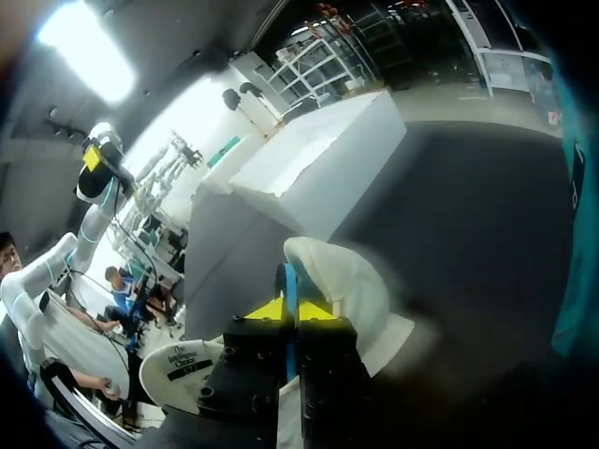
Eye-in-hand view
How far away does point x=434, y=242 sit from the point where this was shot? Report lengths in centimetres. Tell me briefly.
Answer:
The z-distance from the camera to point x=434, y=242 is 16.7 cm.
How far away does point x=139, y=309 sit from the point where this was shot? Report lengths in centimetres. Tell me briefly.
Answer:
The z-distance from the camera to point x=139, y=309 is 148.4 cm.
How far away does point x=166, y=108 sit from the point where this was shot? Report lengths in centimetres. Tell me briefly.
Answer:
The z-distance from the camera to point x=166, y=108 is 310.4 cm.
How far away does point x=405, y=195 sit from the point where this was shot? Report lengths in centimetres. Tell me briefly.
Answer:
The z-distance from the camera to point x=405, y=195 is 23.1 cm.
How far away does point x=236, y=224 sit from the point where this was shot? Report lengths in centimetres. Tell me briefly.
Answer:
The z-distance from the camera to point x=236, y=224 is 57.1 cm.
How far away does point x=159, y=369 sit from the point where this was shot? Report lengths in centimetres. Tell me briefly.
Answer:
The z-distance from the camera to point x=159, y=369 is 8.1 cm.
